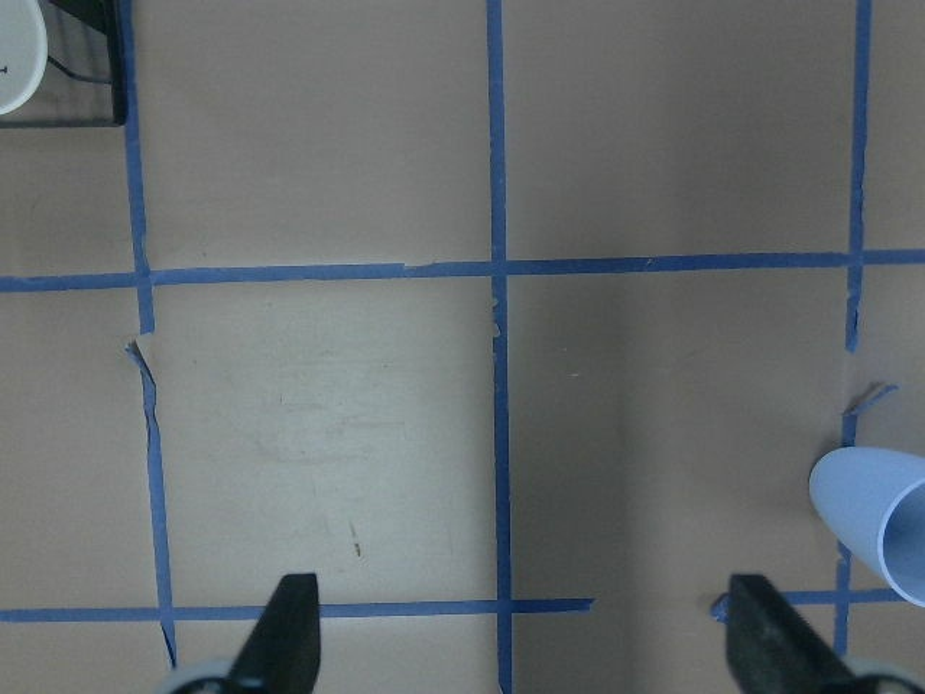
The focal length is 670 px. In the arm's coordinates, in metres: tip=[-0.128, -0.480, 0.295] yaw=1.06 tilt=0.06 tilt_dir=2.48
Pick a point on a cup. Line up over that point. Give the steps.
Cup: at (865, 490)
Where the gripper would land: (484, 409)
Error right in the image ≈ 0.224 m
Error up in the image ≈ -0.044 m
Image right, in the arm's axes = (cos(yaw), sin(yaw)) = (cos(1.06), sin(1.06)) = (0.489, 0.872)
Image up, in the arm's axes = (-sin(yaw), cos(yaw)) = (-0.872, 0.489)
Move = error right × image right + error up × image up = 0.224 × (0.489, 0.872) + (-0.044) × (-0.872, 0.489) = (0.148, 0.174) m
Target = tip + move = (-0.128, -0.480) + (0.148, 0.174) = (0.020, -0.306) m
Distance to move = √(0.148² + 0.174²) = 0.228 m
Already lined up (within 0.02 m)? 0.228 ≥ 0.02, so no
